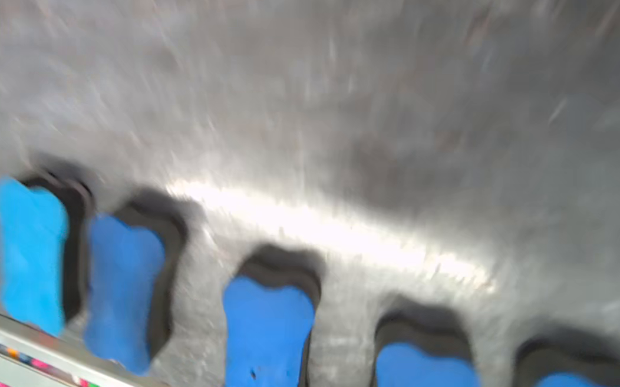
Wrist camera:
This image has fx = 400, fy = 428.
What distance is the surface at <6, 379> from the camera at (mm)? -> 232
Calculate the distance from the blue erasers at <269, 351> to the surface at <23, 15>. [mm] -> 175
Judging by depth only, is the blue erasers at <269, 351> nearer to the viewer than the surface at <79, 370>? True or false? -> true
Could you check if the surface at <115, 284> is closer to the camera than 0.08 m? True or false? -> false
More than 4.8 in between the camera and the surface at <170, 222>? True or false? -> true
